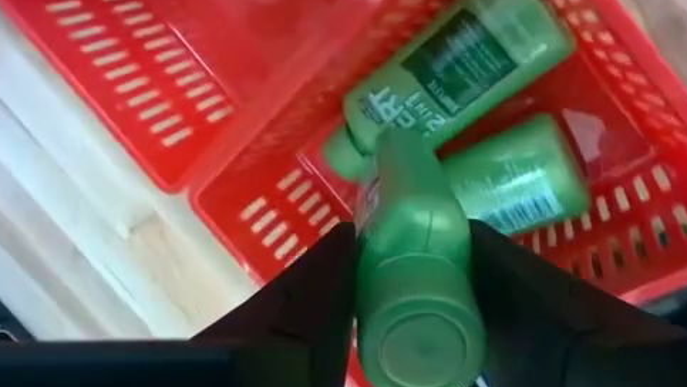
how much farther the spot at (30, 108) is than the spot at (235, 232) (metres): 0.102
how much farther the spot at (266, 73) is than the spot at (504, 46) (metres): 0.072
how much farther the spot at (302, 29) is than the spot at (639, 66) (metres): 0.087
the spot at (105, 53) camera depth (metres): 0.194
